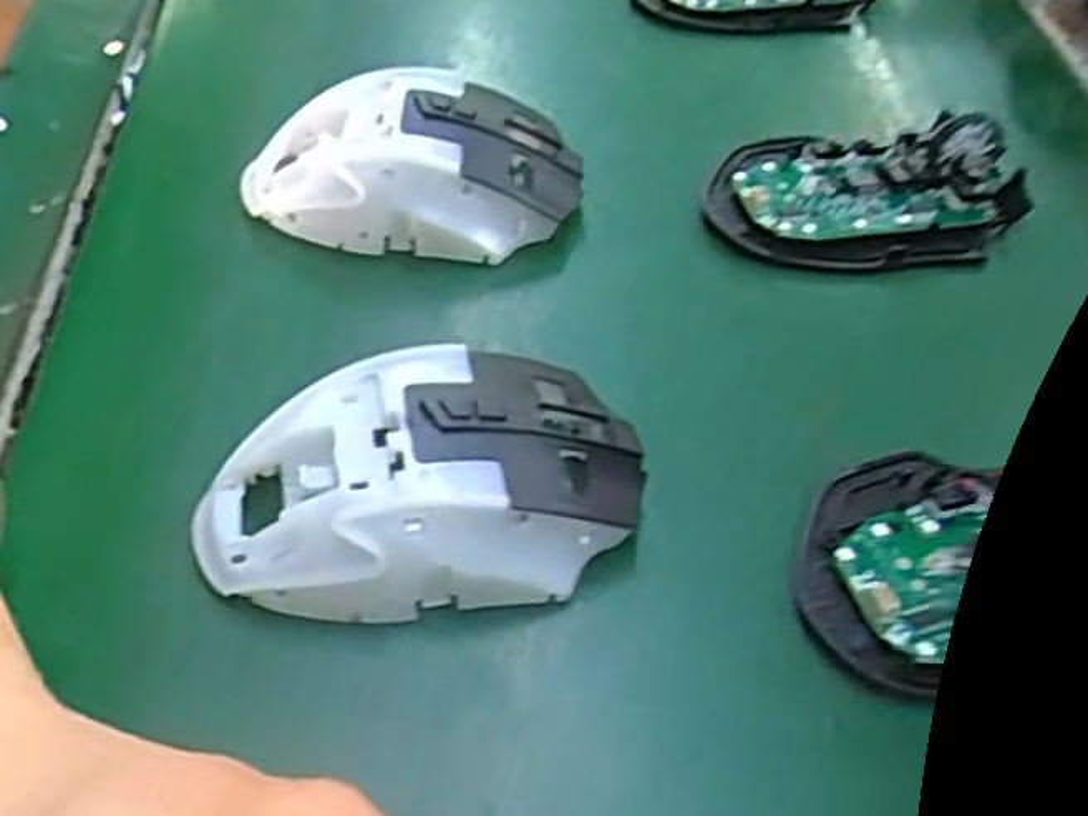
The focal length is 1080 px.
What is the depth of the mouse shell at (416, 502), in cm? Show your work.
Edge pixels: (193, 513), (643, 454)
Actual size ≈ 11.8 cm
Size in pixels = √((643 − 193)² + (513 − 454)²) = 454 px
Depth = focal length × actual size / size in pixels = 1080 × 11.8 / 454 = 28.1 cm
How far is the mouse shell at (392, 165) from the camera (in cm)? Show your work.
Edge pixels: (242, 171), (581, 198)
Actual size ≈ 11.8 cm
Size in pixels = √((581 − 242)² + (198 − 171)²) = 340 px
Depth = focal length × actual size / size in pixels = 1080 × 11.8 / 340 = 37.5 cm
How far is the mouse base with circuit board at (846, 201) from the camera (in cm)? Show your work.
Edge pixels: (705, 224), (1026, 174)
Actual size ≈ 11.6 cm
Size in pixels = √((1026 − 705)² + (224 − 174)²) = 325 px
Depth = focal length × actual size / size in pixels = 1080 × 11.6 / 325 = 38.5 cm
